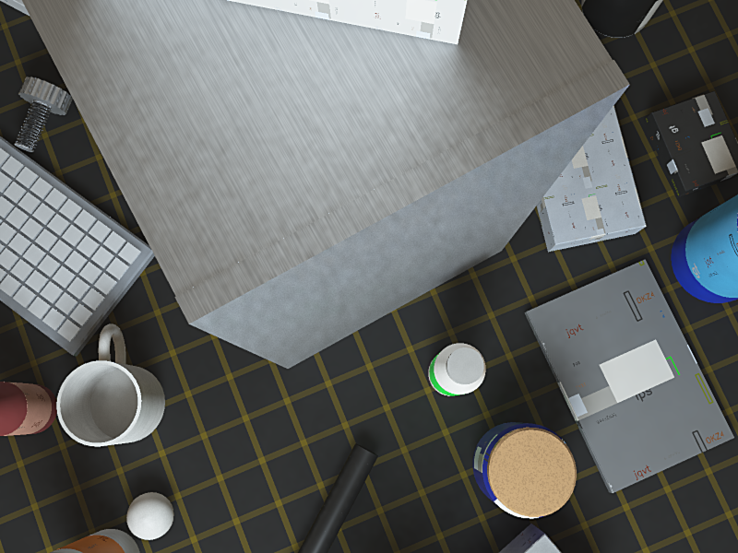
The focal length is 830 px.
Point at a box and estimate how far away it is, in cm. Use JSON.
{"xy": [694, 143], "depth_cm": 82.2}
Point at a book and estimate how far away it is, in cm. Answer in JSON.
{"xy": [628, 376], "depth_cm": 80.2}
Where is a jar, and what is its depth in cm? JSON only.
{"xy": [525, 469], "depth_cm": 70.1}
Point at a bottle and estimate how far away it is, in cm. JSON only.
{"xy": [457, 370], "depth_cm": 67.6}
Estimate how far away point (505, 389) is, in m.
0.81
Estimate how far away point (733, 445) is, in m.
0.80
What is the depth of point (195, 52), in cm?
41.4
